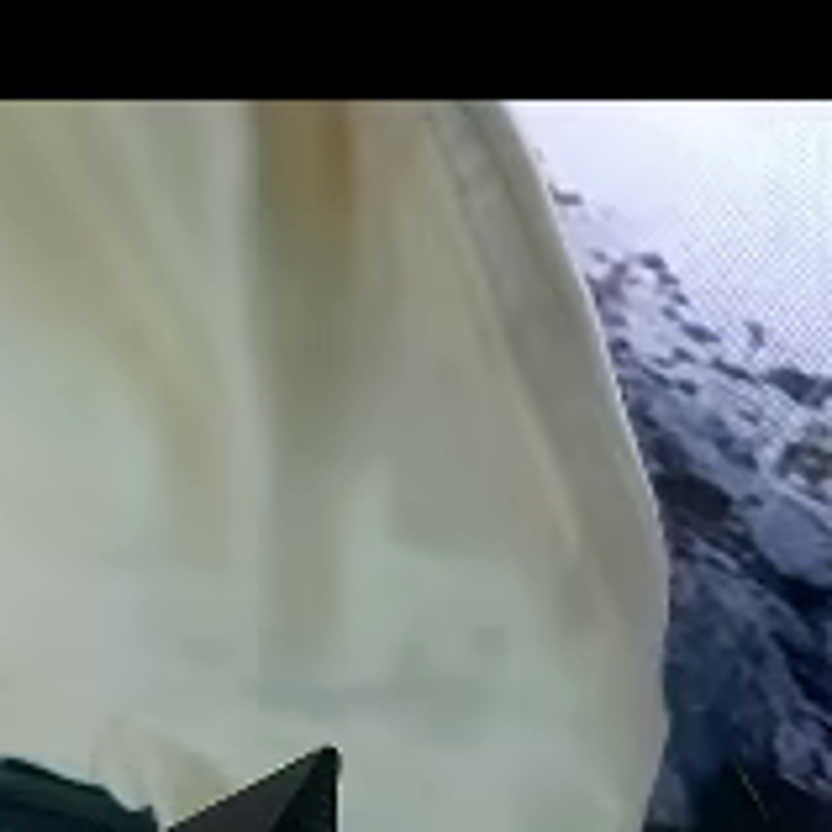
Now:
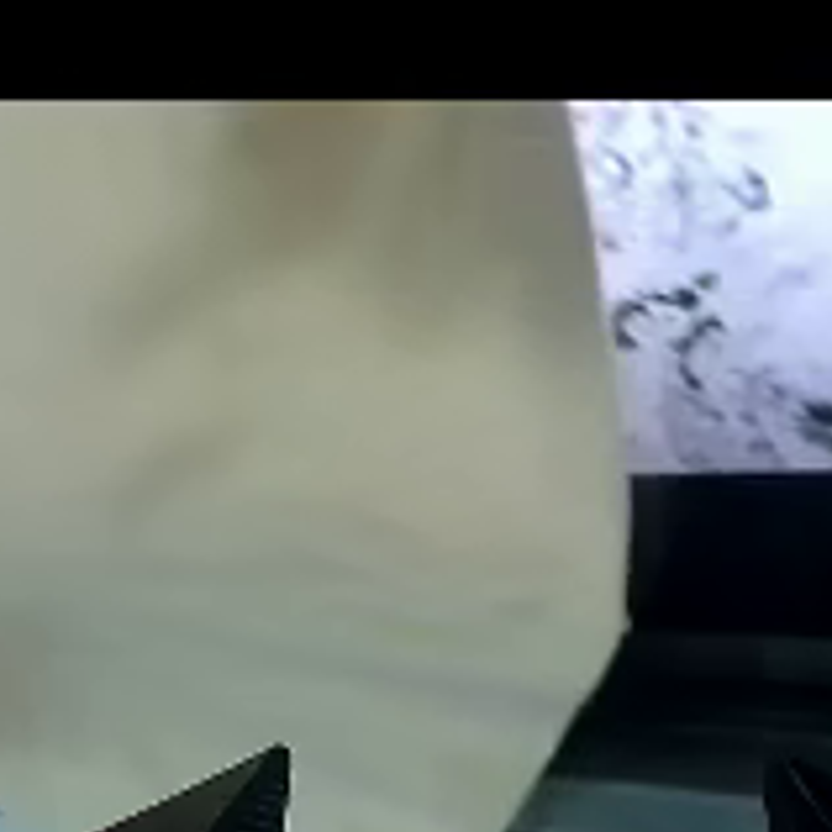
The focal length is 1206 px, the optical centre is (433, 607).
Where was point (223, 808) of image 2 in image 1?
on the gripper
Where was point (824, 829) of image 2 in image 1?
on the gripper
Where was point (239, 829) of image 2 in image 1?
on the gripper
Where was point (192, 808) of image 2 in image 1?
on the gripper
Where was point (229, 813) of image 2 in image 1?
on the gripper
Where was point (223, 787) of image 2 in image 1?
on the gripper
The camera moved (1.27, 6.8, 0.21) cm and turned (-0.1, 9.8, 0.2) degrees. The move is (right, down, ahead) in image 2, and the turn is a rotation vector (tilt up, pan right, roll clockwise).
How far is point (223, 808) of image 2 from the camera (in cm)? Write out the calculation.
Same point in image 1: it moves with the camera, so can't triangulate
Estimated depth ≈ 14.4 cm
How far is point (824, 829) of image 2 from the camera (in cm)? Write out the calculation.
Same point in image 1: it moves with the camera, so can't triangulate
Estimated depth ≈ 14.5 cm
